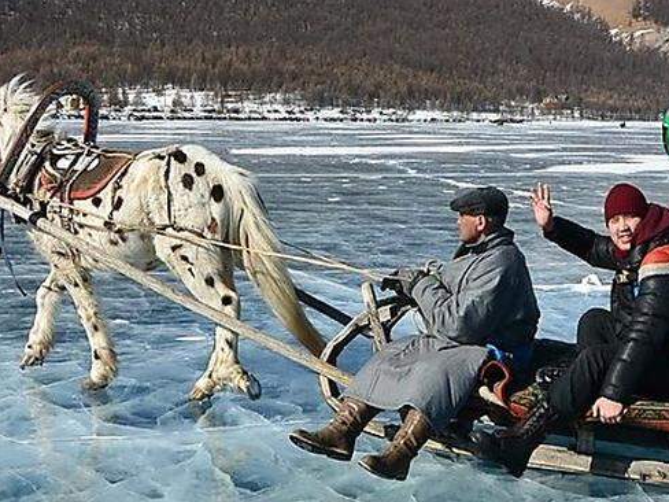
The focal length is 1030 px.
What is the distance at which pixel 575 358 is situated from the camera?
4.58m

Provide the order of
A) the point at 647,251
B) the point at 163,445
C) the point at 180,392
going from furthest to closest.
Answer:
the point at 180,392, the point at 163,445, the point at 647,251

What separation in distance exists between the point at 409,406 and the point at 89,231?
271cm

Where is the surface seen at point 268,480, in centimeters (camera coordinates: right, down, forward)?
(-32, 110, 499)

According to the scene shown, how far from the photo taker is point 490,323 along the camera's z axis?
459cm

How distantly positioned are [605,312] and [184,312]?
183 inches

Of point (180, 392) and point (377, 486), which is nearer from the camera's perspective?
point (377, 486)

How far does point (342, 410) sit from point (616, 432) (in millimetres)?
1239

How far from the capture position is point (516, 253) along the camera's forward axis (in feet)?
15.3

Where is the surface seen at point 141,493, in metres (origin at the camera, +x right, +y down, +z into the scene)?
(-0.88, 1.12, 4.82)

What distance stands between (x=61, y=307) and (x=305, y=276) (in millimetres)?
2461

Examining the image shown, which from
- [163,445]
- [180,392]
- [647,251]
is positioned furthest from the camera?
[180,392]

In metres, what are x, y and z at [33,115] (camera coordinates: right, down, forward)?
(-1.91, -0.86, 6.67)

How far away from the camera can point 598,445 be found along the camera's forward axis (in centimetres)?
481

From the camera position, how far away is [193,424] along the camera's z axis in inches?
230

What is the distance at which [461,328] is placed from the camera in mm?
4572

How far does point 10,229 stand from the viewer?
14697mm

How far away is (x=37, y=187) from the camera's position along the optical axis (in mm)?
6723

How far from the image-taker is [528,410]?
4604 millimetres

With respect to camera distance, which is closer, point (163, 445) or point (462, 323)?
point (462, 323)

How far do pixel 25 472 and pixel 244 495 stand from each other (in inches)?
44.0

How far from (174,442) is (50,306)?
1.81m
